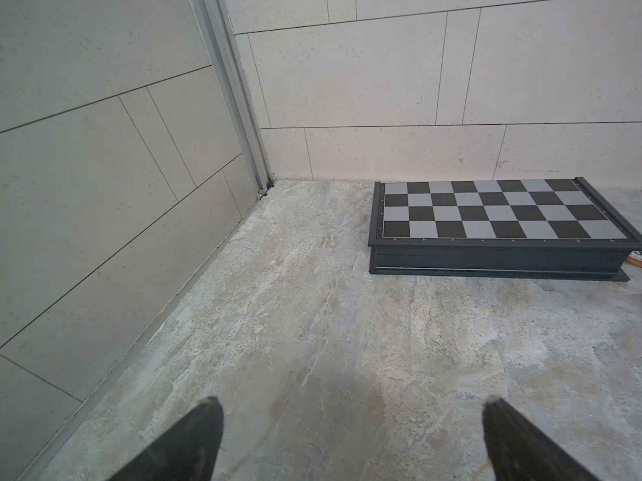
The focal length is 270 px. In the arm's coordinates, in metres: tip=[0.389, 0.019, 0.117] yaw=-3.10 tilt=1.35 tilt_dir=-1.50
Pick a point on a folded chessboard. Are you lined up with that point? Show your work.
Folded chessboard: at (500, 217)
Going straight down, the gripper lands: below the image
Error right in the image ≈ 0.156 m
Error up in the image ≈ 0.204 m
Image right, in the arm's axes = (cos(yaw), sin(yaw)) = (cos(-3.10), sin(-3.10)) = (-0.999, -0.042)
Image up, in the arm's axes = (-sin(yaw), cos(yaw)) = (0.042, -0.999)
Move = error right * image right + error up * image up = 0.156 * (-0.999, -0.042) + 0.204 * (0.042, -0.999) = (-0.147, -0.210) m
New position = tip + move = (0.389, 0.019) + (-0.147, -0.210) = (0.242, -0.191) m
Distance to move = sqrt((-0.147)^2 + (-0.210)^2) = 0.256 m
Lined up (within 0.02 m)? 0.256 >= 0.02, so no
